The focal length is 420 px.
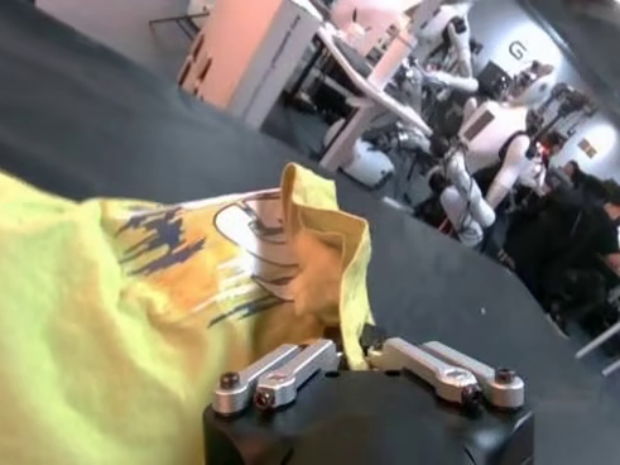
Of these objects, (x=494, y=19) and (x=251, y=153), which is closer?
(x=251, y=153)

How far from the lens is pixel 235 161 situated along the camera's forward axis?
432mm

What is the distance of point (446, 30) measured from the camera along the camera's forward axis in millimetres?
2564

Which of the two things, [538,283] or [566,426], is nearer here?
[566,426]

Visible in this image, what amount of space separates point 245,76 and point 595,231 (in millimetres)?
2489

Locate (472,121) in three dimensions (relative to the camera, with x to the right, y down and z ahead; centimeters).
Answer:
(79.2, -53.5, 196.4)

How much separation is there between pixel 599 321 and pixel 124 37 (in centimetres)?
407.9

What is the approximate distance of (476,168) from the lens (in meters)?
1.923

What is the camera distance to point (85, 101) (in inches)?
13.87

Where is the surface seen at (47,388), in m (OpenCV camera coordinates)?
(-0.110, 0.065, 0.180)

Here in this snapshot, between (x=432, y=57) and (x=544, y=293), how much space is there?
1793 millimetres

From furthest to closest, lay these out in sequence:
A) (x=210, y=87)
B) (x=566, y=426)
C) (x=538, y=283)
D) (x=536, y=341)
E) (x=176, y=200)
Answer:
(x=538, y=283) > (x=210, y=87) > (x=536, y=341) > (x=566, y=426) > (x=176, y=200)

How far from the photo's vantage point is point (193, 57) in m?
1.587

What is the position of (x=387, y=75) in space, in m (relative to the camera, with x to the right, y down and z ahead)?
(0.248, -0.503, 1.317)

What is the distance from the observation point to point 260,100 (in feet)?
3.710

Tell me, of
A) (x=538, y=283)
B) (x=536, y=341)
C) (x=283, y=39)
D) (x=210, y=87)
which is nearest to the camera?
(x=536, y=341)

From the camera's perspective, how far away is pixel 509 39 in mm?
6640

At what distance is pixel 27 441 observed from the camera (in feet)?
0.538

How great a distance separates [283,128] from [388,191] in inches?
38.27

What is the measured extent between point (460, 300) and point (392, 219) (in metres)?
0.146

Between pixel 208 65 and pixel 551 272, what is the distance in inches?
99.00

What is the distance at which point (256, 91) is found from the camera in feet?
3.640

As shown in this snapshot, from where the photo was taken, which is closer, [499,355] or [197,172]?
[197,172]
